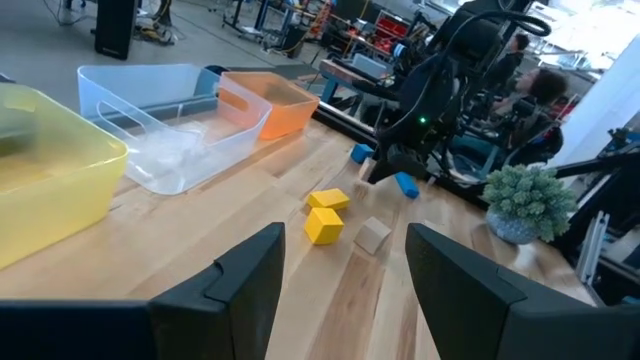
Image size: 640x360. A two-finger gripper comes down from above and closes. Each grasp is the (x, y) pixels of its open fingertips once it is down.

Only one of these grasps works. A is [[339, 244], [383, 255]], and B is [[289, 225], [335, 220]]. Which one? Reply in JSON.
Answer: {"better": "B", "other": "finger_hits_object"}

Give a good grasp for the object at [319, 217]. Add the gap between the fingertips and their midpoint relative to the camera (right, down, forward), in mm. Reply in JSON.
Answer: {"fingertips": [[294, 231], [345, 232]], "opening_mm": 72, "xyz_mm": [-1, 57, 379]}

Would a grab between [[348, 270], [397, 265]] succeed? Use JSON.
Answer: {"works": false, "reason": "misses"}

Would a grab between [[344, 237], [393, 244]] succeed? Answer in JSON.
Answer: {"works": true}

